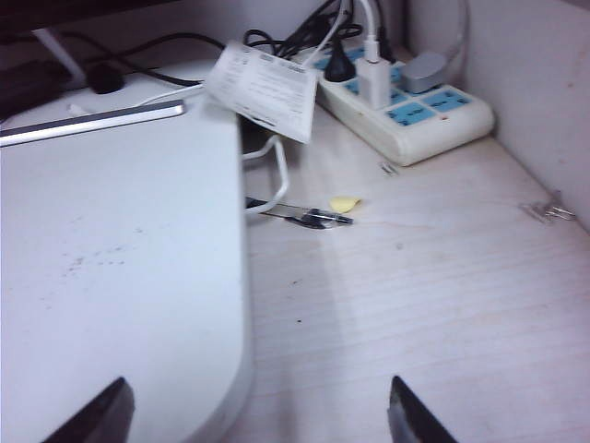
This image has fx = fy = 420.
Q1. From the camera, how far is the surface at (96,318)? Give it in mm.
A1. 216 mm

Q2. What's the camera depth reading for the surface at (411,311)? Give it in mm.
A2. 267 mm

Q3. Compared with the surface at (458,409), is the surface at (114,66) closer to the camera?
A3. nope

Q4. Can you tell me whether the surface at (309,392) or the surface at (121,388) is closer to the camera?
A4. the surface at (121,388)

